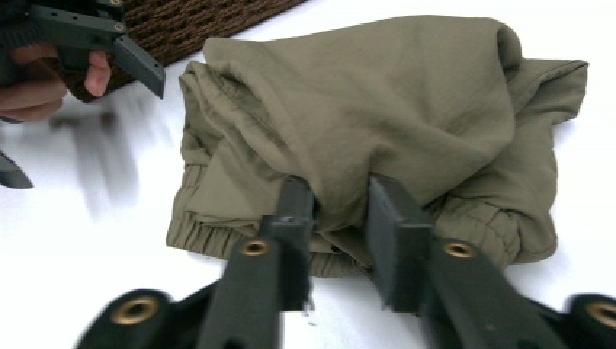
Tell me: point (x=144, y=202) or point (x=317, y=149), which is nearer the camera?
Point (x=317, y=149)

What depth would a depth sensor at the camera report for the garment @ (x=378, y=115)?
3.8 in

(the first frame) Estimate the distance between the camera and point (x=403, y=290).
3.0 in

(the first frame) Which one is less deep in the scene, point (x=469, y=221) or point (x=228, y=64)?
Point (x=469, y=221)

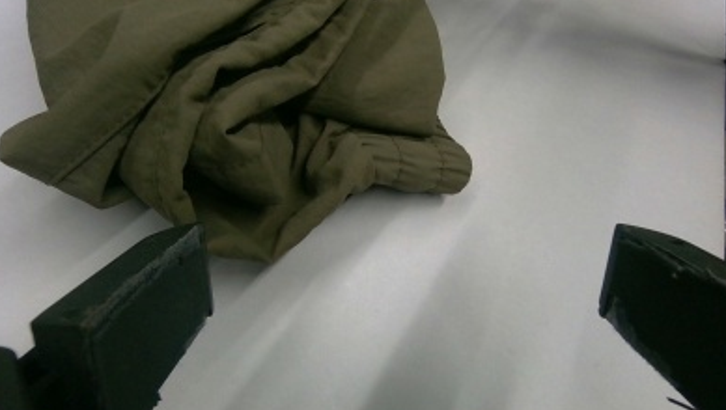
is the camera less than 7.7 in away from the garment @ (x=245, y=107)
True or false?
True

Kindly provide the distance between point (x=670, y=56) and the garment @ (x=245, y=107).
12.7 in

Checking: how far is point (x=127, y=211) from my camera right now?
5.7 in

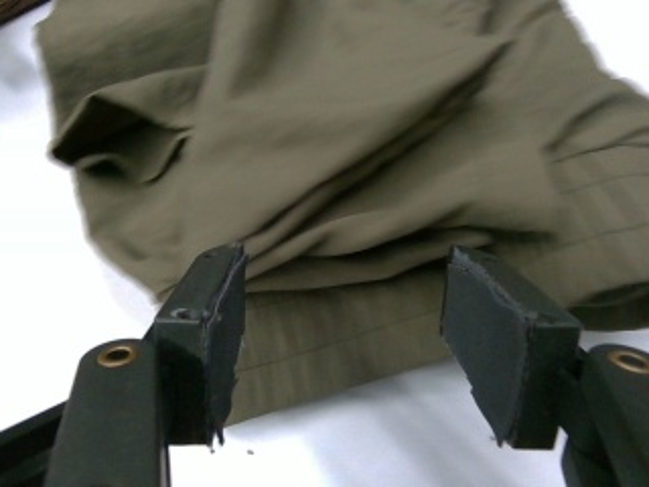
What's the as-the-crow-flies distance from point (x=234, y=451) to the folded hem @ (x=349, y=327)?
2.2 in

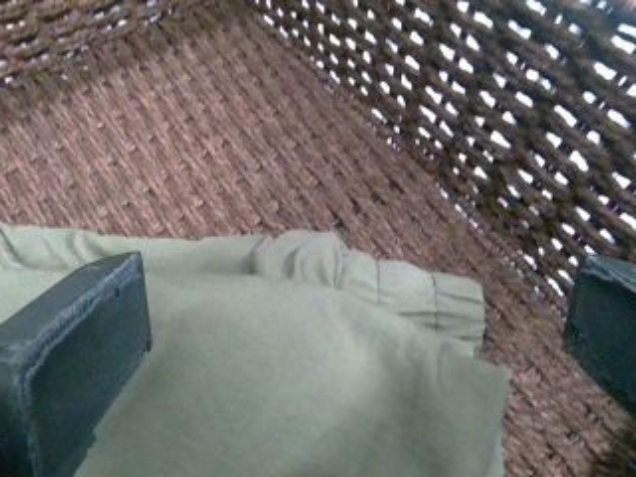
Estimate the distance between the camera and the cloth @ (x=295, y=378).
4.9 in

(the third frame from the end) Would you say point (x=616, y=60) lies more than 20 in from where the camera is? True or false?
False

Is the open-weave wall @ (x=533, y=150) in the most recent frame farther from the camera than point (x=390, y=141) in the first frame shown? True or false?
True

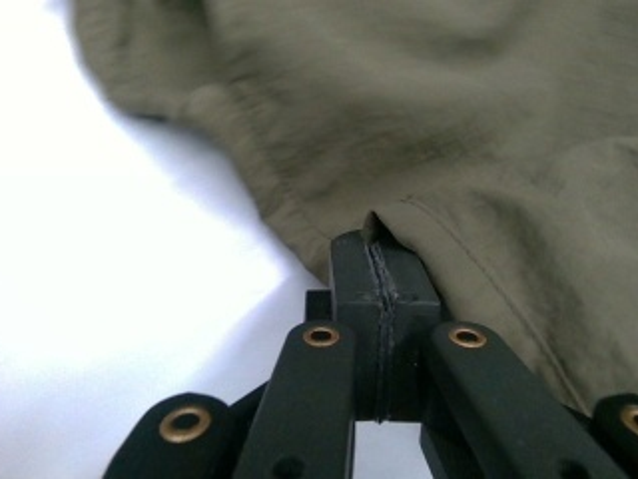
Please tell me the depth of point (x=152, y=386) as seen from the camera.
4.8 in

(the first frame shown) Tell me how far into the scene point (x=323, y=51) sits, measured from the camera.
7.3 in

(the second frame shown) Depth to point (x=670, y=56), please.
11.3 in

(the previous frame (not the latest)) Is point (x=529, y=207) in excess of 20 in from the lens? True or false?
False

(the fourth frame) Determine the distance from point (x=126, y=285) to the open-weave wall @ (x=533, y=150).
6.0 in

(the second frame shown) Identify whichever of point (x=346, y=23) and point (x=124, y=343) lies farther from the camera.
Point (x=346, y=23)

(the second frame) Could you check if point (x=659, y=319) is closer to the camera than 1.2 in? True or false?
False

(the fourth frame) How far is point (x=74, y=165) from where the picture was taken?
8.8 in

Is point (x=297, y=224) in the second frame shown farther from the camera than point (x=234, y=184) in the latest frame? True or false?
False

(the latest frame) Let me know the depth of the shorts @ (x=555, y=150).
5.5 in

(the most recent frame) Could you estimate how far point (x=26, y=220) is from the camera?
6.0 in

